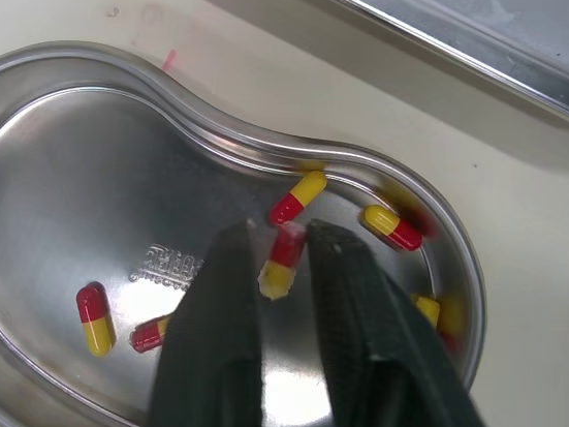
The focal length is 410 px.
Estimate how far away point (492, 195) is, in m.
0.138
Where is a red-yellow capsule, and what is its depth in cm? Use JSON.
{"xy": [92, 299], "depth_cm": 13.5}
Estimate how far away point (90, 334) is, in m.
0.134
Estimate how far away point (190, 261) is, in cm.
13.9
